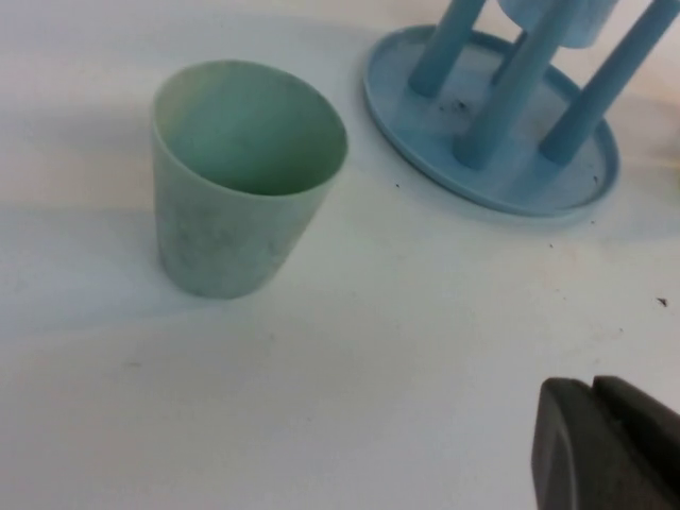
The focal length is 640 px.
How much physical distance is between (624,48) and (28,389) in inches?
14.24

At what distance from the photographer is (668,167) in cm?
49.4

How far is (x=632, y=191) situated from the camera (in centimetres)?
45.8

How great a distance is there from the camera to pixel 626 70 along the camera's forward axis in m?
0.39

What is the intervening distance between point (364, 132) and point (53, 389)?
0.24 m

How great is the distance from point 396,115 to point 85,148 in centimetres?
19.3

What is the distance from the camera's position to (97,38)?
40.8cm

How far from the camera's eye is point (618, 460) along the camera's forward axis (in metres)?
0.08

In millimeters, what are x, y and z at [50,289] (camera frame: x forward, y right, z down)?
(288, -127, 12)

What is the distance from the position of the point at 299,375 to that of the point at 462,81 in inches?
11.06

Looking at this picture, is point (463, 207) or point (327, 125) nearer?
point (327, 125)

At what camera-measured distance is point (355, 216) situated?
0.36m

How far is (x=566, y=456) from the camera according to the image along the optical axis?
8.8 cm

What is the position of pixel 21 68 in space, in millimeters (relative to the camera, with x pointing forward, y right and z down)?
(373, -181, -113)

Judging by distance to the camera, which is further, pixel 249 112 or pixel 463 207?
pixel 463 207

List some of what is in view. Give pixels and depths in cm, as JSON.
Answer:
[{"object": "pale green cup", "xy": [239, 175], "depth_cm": 30.2}]

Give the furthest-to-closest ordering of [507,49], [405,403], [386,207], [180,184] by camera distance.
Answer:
[507,49], [386,207], [405,403], [180,184]

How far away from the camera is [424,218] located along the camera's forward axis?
37.9cm
